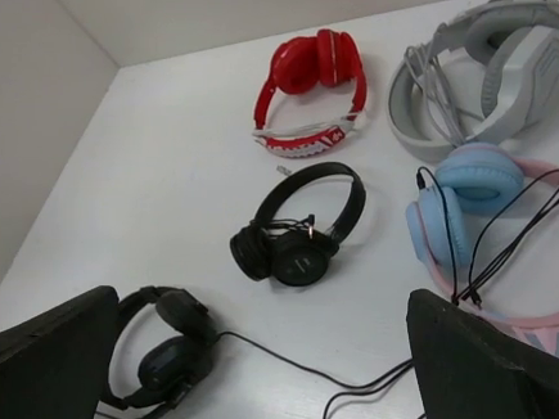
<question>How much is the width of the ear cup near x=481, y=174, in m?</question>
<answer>0.065 metres wide.</answer>
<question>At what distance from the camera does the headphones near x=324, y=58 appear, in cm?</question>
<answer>About 72.0 centimetres.</answer>
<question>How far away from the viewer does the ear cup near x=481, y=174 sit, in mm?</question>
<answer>It's about 502 millimetres away.</answer>
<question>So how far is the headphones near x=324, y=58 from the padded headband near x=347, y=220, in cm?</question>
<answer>About 27.3 centimetres, straight-line.</answer>
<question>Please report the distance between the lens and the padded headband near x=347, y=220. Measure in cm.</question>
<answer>Roughly 58.3 centimetres from the viewpoint.</answer>
